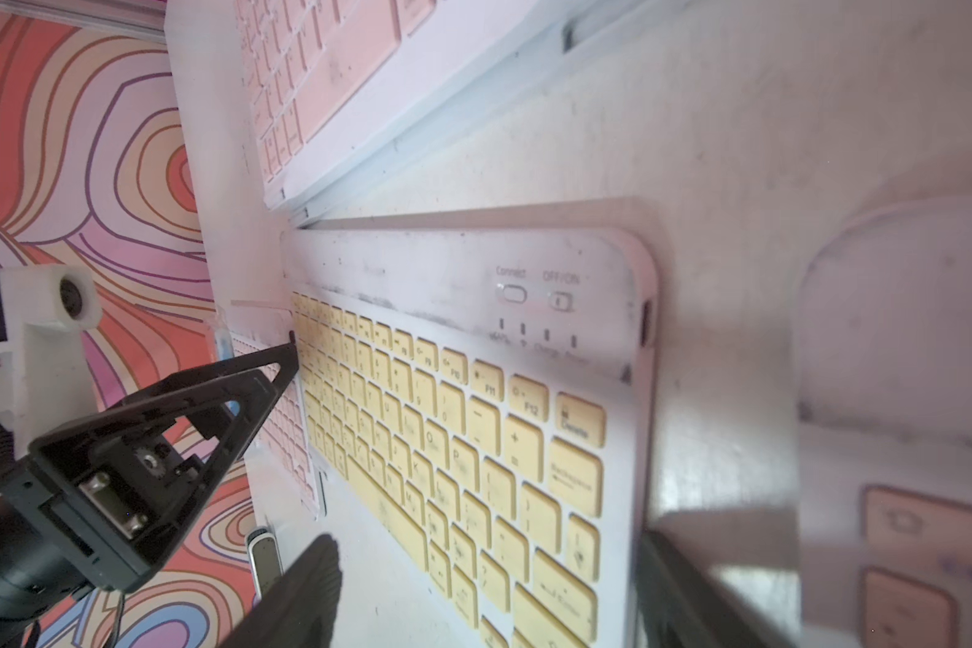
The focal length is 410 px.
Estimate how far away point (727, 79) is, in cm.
7.1
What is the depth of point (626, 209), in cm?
8.8
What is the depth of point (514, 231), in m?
0.111
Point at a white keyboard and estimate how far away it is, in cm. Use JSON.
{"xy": [474, 342], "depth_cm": 13.2}
